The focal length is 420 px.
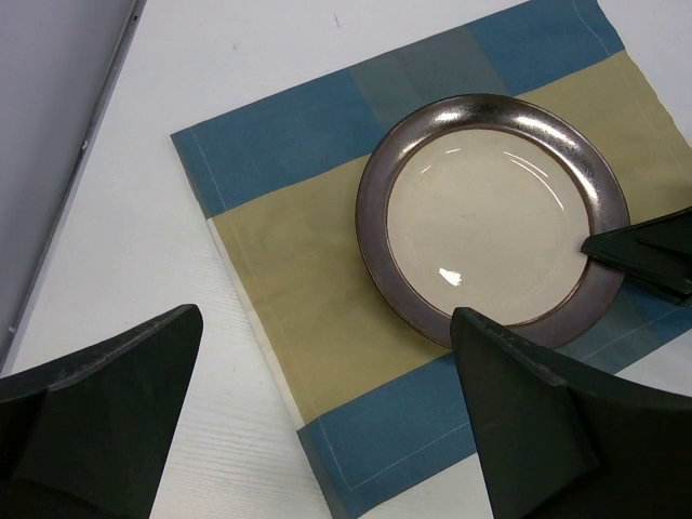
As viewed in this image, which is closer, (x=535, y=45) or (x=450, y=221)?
(x=450, y=221)

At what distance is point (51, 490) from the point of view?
7.3 centimetres

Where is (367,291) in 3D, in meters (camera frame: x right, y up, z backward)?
(0.022, -0.021, -0.368)

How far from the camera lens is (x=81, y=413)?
8.1 centimetres

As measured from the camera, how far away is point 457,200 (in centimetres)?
38.4

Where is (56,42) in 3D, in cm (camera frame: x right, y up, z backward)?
(-26.0, 20.4, -38.1)

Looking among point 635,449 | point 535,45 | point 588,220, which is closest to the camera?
point 635,449

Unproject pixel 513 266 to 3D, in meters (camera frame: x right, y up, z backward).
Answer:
(0.152, 0.000, -0.373)

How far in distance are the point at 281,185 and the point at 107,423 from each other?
31.4 centimetres

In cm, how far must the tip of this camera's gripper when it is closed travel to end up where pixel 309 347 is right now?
21.4

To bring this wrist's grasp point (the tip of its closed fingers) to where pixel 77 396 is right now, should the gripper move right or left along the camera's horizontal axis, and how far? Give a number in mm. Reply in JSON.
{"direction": "left", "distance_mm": 45}

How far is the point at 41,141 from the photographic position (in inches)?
14.99

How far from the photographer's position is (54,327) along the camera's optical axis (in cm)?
35.0

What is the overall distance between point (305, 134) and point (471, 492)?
343 mm

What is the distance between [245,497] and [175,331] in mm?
262

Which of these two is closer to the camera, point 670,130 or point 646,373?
point 646,373

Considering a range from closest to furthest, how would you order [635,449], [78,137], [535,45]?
[635,449] → [78,137] → [535,45]

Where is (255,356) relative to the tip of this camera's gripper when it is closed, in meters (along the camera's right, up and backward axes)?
(-0.066, -0.058, -0.204)

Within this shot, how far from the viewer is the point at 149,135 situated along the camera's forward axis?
391 millimetres

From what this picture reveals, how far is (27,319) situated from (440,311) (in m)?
0.35

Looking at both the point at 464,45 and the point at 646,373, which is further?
the point at 464,45

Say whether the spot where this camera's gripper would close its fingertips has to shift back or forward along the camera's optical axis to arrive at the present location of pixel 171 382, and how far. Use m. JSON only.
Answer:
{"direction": "back", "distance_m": 0.026}

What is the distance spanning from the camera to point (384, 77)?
416 millimetres

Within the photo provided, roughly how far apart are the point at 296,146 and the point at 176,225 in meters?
0.13

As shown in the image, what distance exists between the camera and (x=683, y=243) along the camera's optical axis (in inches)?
11.93

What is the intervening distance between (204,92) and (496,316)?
0.34 meters

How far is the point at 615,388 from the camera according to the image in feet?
0.25
